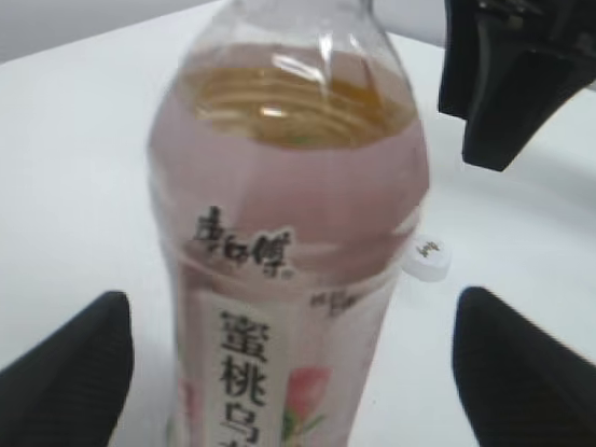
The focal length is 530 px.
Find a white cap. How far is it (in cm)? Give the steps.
Pixel: (428, 255)
Endpoints: (407, 252), (448, 266)
Apparent size = sqrt((448 - 407)^2 + (266 - 252)^2) = 43 px
Physical size: about 2.7 cm
Depth = focal length * physical size / apparent size = 530 * 2.7 / 43 = 33.3 cm
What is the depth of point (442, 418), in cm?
24.9
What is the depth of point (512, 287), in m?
0.33
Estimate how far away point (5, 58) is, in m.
0.60
